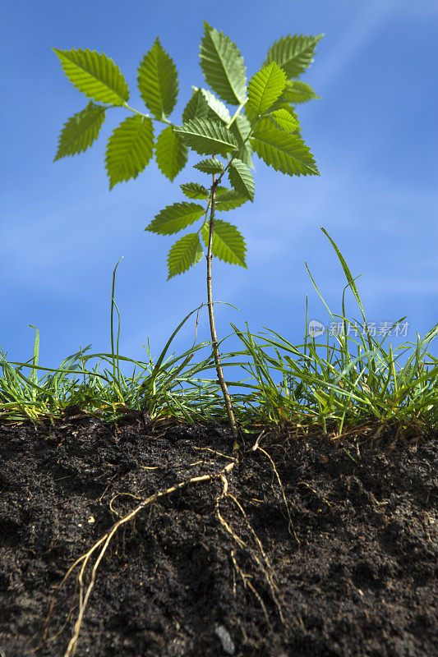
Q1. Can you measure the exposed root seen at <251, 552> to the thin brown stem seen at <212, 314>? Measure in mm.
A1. 196 millimeters

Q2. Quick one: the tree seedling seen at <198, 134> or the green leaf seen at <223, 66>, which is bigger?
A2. the tree seedling

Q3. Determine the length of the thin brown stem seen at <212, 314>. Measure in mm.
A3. 215 millimeters

